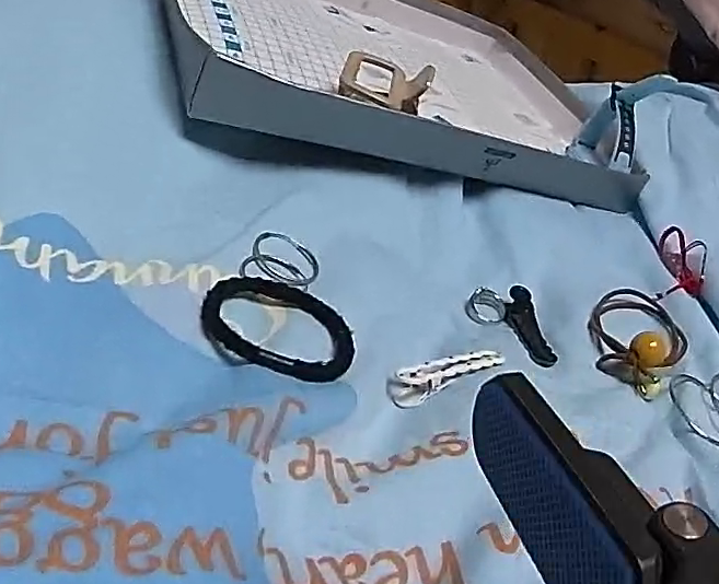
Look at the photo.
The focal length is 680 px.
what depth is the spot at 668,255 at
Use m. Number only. 0.406
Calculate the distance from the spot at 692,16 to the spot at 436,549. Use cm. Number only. 72.8
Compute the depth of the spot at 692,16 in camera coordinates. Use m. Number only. 0.683
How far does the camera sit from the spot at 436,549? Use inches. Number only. 7.5
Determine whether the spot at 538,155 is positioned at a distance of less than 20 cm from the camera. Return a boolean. false
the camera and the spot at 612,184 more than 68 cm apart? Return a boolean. false
